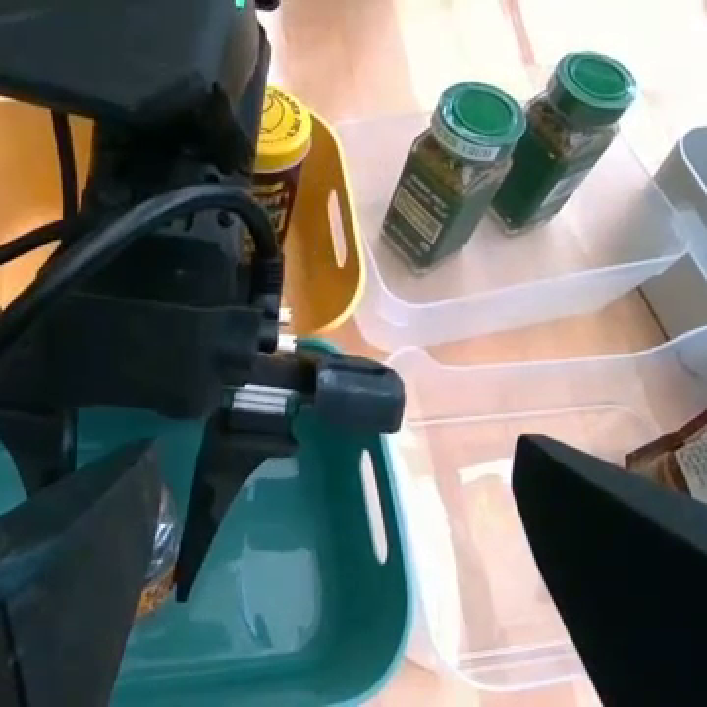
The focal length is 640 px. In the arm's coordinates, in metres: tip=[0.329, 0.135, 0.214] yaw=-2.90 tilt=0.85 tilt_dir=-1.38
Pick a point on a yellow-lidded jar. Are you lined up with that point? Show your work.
Yellow-lidded jar: at (277, 154)
Going straight down, the gripper lands at: (278, 612)
Gap right in the picture ~ -0.006 m
Gap up in the picture ~ 0.184 m
Picture right, in the arm's axes = (cos(yaw), sin(yaw)) = (cos(-2.90), sin(-2.90)) = (-0.971, -0.239)
Picture up, in the arm's axes = (-sin(yaw), cos(yaw)) = (0.239, -0.971)
Move = gap right * picture right + gap up * picture up = -0.006 * (-0.971, -0.239) + 0.184 * (0.239, -0.971) = (0.050, -0.177) m
New position = tip + move = (0.329, 0.135) + (0.050, -0.177) = (0.379, -0.042) m
Length of the move = sqrt(0.050**2 + (-0.177)**2) = 0.184 m
Lined up (within 0.02 m)? 0.184 >= 0.02, so no
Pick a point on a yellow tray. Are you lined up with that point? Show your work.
Yellow tray: at (10, 158)
Going straight down, the gripper lands at: (278, 612)
Gap right in the picture ~ -0.153 m
Gap up in the picture ~ 0.228 m
Picture right, in the arm's axes = (cos(yaw), sin(yaw)) = (cos(-2.90), sin(-2.90)) = (-0.971, -0.239)
Picture up, in the arm's axes = (-sin(yaw), cos(yaw)) = (0.239, -0.971)
Move = gap right * picture right + gap up * picture up = -0.153 * (-0.971, -0.239) + 0.228 * (0.239, -0.971) = (0.203, -0.185) m
New position = tip + move = (0.329, 0.135) + (0.203, -0.185) = (0.532, -0.050) m
Length of the move = sqrt(0.203**2 + (-0.185)**2) = 0.275 m
Lined up (within 0.02 m)? 0.275 >= 0.02, so no
